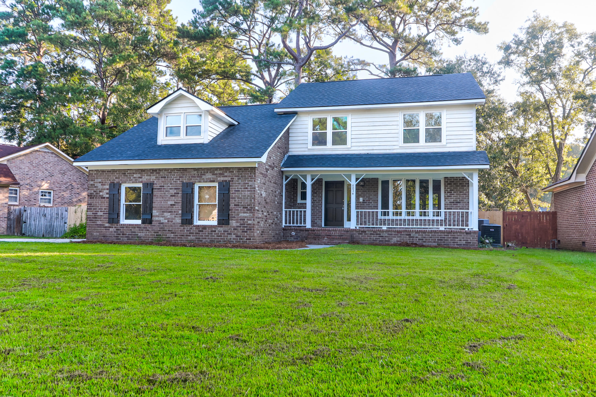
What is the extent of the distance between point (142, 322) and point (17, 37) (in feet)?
101

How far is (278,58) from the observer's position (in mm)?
26578

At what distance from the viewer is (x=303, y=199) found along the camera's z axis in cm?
1698

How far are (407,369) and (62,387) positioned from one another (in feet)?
7.59

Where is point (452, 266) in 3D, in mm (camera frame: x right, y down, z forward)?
(3188, 1405, 8320)

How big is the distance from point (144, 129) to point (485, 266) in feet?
47.5

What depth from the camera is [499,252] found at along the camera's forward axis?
12938 millimetres

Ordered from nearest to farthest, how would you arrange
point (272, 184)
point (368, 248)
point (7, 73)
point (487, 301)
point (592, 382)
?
point (592, 382)
point (487, 301)
point (368, 248)
point (272, 184)
point (7, 73)

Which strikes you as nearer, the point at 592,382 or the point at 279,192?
the point at 592,382

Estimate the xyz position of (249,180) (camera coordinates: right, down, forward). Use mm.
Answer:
(-1605, -616, 13445)

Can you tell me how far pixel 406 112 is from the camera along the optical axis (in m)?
16.2

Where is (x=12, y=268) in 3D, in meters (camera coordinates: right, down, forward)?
(-5.03, 1.23, 7.11)

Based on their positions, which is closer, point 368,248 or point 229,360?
point 229,360

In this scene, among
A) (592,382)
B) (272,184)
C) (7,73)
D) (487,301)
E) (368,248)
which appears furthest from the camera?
(7,73)

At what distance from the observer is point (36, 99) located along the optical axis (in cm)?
2658

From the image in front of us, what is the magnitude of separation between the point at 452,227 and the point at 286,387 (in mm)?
13653

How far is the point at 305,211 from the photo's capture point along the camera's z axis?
16531 millimetres

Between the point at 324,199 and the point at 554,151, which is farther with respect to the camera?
the point at 554,151

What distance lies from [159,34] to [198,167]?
18.1 meters

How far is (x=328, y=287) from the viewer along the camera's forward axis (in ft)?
19.1

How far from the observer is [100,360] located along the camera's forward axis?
2982mm

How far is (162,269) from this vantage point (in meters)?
7.18

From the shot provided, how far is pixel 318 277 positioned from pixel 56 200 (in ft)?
69.1
